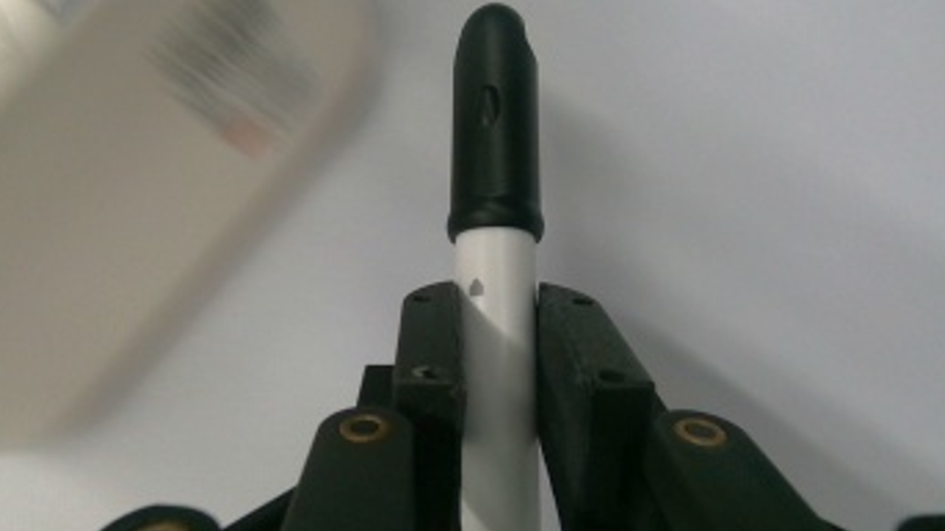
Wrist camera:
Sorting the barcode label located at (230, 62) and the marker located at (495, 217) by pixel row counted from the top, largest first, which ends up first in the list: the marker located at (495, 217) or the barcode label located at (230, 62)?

The marker

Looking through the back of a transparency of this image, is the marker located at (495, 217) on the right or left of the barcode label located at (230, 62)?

Left

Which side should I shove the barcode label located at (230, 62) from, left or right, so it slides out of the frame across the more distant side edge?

Left

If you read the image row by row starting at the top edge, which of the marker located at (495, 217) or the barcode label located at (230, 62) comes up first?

The barcode label

